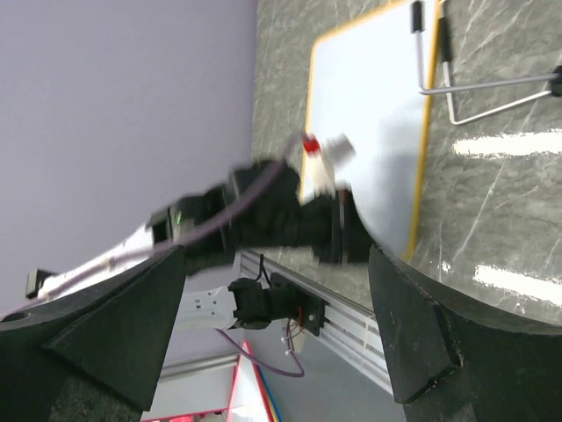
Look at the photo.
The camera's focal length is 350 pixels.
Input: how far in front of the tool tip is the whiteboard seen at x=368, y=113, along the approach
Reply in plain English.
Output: The forward distance from the fingertips along the gripper's pointing direction to the whiteboard seen at x=368, y=113 is 36 centimetres.
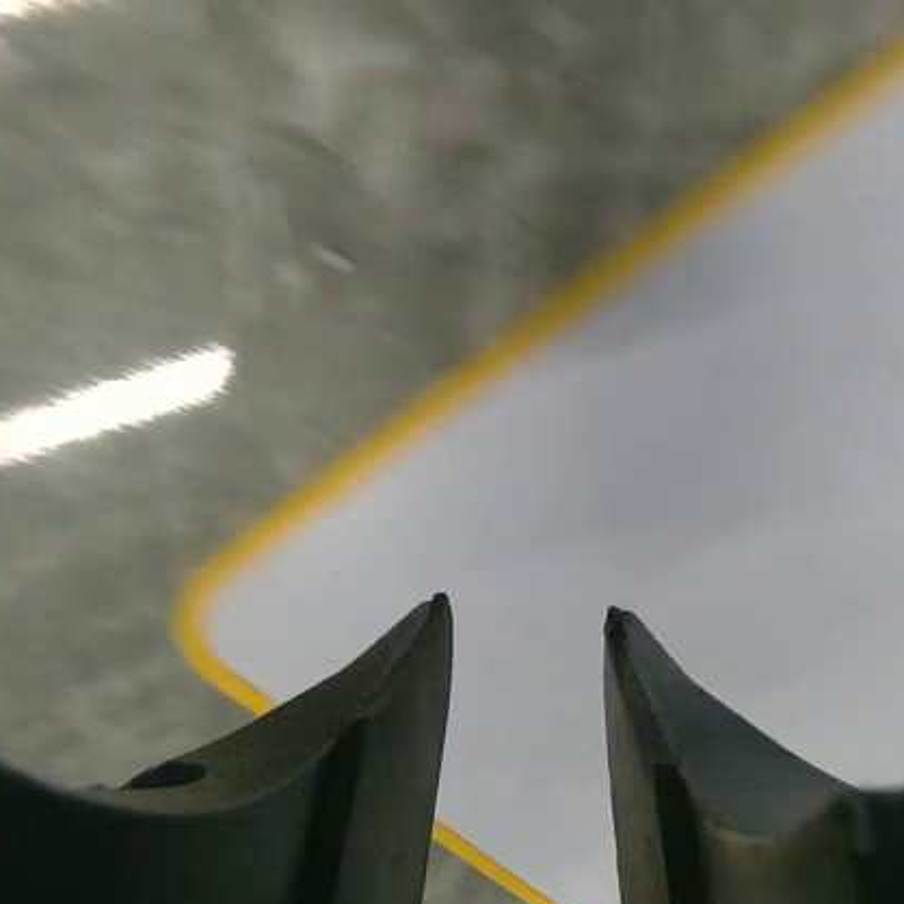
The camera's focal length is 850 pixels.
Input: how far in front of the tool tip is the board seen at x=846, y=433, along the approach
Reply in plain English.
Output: The forward distance from the fingertips along the gripper's pointing direction to the board seen at x=846, y=433 is 9 centimetres.
